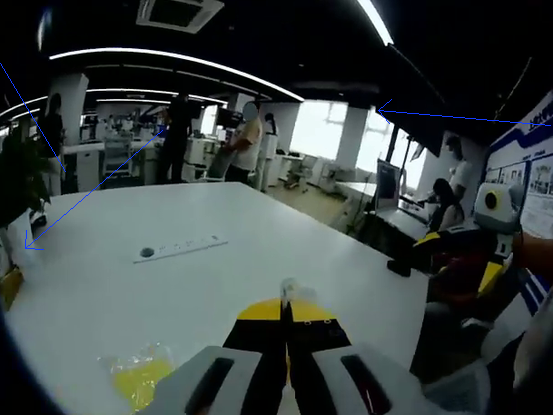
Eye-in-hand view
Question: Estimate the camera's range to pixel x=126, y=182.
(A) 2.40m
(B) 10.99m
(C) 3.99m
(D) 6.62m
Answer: A

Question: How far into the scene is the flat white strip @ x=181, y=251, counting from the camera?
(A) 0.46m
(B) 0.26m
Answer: A

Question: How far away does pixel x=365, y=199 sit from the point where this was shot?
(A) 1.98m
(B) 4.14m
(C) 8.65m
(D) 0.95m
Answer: A

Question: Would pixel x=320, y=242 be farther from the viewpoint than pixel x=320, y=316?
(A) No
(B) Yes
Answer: B

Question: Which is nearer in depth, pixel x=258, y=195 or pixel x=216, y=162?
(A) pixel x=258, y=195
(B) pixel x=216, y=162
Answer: A

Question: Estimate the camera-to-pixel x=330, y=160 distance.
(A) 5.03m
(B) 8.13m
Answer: A

